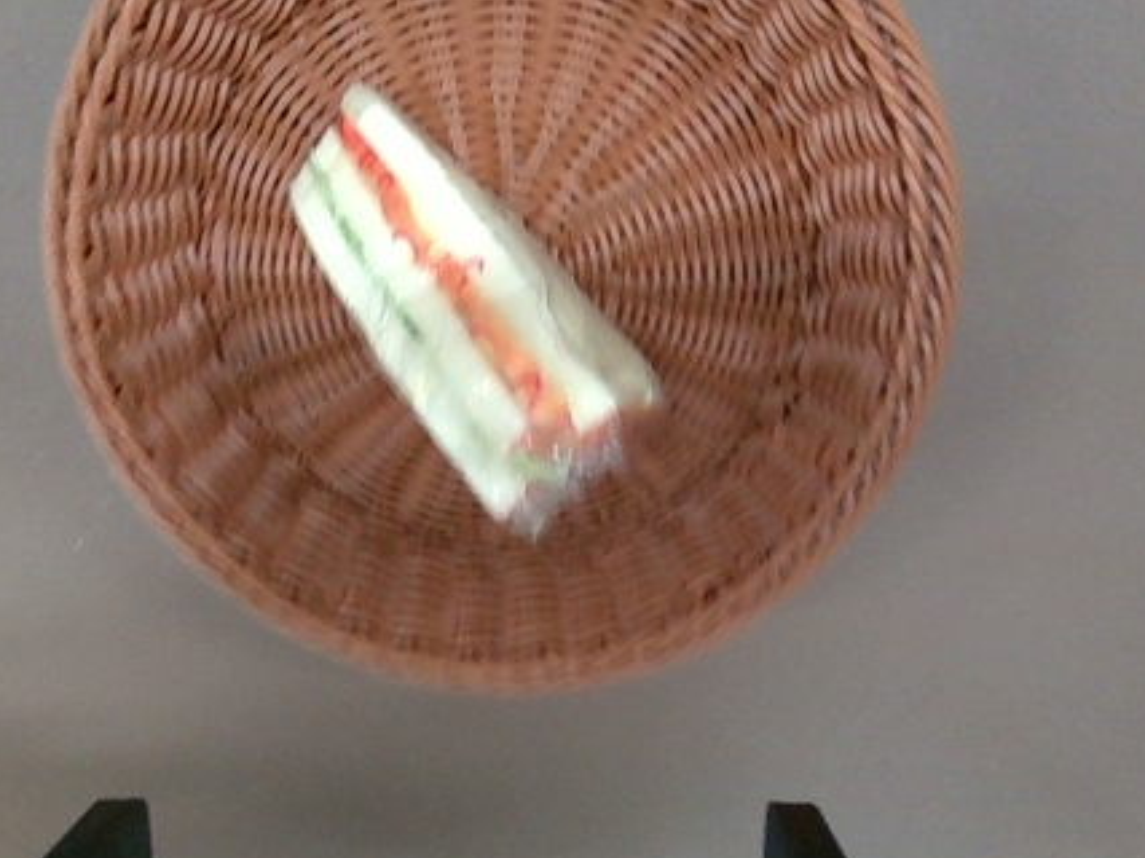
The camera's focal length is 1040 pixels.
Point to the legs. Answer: No legs in view, so I can't say.
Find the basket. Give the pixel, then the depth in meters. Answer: 805,500, 0.368 m
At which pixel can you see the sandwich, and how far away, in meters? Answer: 459,339, 0.290 m
